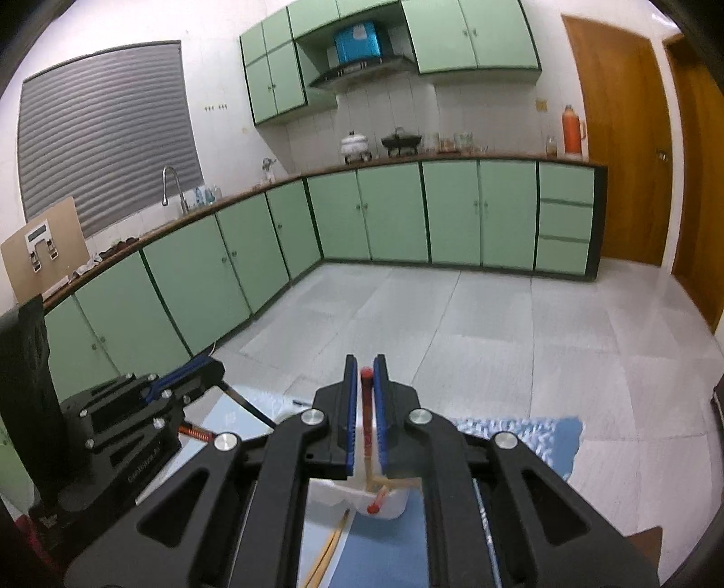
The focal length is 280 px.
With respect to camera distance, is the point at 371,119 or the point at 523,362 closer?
the point at 523,362

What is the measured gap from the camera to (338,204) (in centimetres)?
202.6

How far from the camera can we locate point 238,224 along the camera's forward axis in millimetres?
1551

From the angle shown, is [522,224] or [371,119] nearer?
[522,224]

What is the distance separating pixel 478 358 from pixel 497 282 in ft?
2.34

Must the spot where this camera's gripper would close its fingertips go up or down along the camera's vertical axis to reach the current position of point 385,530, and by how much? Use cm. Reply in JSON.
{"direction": "down", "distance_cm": 23.9}

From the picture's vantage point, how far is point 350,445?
0.07 metres

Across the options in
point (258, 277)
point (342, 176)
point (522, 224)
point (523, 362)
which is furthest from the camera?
point (342, 176)

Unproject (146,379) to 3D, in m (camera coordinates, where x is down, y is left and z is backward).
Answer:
(0.057, 0.148, -0.141)

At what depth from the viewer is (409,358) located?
1.22 meters

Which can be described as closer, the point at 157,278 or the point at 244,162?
the point at 157,278

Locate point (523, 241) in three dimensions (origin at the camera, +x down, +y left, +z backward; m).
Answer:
(-0.342, -1.014, -1.514)

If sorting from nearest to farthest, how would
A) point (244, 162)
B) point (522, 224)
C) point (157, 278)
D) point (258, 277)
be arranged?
point (157, 278)
point (522, 224)
point (258, 277)
point (244, 162)

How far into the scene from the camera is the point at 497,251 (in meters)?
1.64

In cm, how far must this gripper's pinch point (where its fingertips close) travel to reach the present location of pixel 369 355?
118.6

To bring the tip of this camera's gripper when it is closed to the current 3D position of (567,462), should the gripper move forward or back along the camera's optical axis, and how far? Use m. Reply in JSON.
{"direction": "forward", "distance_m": 0.123}

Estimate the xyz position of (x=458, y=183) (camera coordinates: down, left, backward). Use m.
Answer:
(-0.693, -0.590, -1.538)

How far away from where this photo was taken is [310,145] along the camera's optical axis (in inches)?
94.84

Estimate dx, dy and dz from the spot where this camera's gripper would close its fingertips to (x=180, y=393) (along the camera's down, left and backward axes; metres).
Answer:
(0.022, 0.110, -0.003)

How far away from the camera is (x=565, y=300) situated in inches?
51.85

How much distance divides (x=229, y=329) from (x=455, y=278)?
1.49 meters

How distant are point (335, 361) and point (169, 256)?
1027mm

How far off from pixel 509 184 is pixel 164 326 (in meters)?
2.10

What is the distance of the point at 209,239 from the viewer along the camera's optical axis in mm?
1380

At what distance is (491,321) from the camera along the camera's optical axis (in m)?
1.32

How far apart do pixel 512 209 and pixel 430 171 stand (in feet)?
1.83

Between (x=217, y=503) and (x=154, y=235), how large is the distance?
4.947ft
